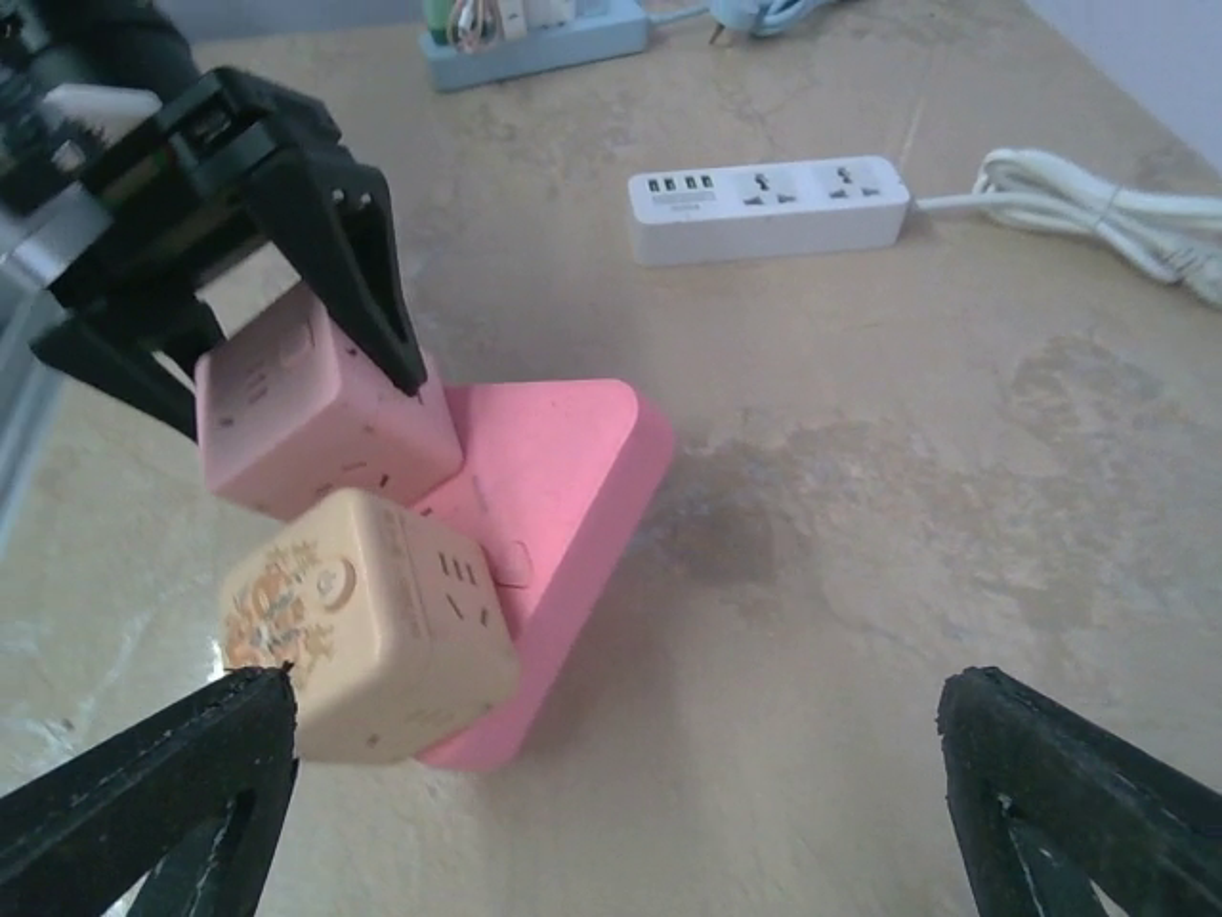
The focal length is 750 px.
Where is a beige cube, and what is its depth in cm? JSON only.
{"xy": [371, 597], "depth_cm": 18.1}
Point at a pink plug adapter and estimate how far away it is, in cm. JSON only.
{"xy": [566, 459], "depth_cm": 23.9}
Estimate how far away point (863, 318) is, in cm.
40.7
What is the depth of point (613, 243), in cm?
44.8
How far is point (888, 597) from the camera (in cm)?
30.8
